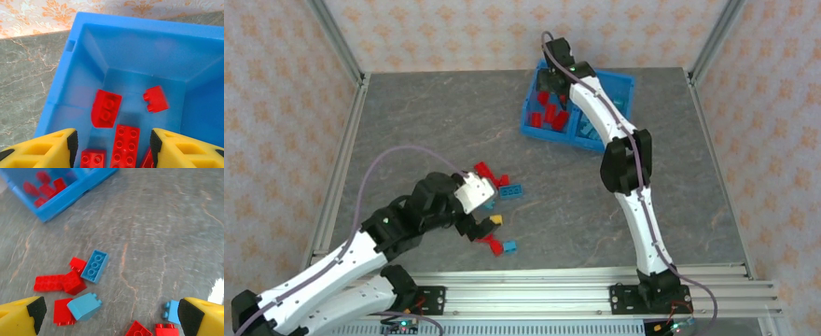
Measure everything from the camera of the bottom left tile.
Q1. Ranking the small blue brick at (171, 311) and the point at (201, 248) by distance from the camera, which comes out farther?
A1. The point at (201, 248)

Q2. Distance from camera to the light blue slope at (84, 306): does it exceed 10 cm? Reply YES or NO.
A2. YES

Q3. Judging from the image, how far is the small blue brick at (171, 311) from the light blue slope at (84, 306)? Give it in centimeters.
A3. 13.7 cm

